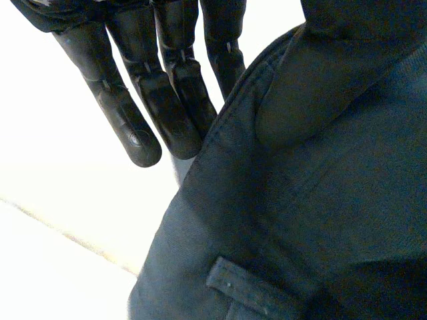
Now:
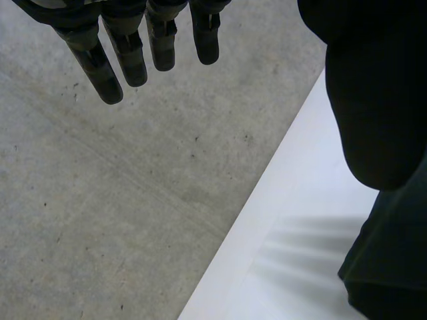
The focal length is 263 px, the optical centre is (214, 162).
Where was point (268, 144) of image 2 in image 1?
out of view
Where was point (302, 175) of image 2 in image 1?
out of view
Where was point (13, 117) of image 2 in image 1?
out of view
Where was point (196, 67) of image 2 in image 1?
out of view
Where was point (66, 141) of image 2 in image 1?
out of view
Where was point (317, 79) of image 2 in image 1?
out of view
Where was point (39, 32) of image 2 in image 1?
out of view
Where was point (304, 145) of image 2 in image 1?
out of view
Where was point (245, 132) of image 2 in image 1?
out of view
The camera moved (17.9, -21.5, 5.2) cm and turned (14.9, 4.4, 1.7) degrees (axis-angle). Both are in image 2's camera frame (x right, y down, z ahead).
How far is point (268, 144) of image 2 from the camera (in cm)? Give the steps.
In image 1: out of view, so can't triangulate
Depth by eye ≈ 61.9 cm
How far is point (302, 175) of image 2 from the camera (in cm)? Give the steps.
In image 1: out of view, so can't triangulate
Depth by eye ≈ 40.2 cm
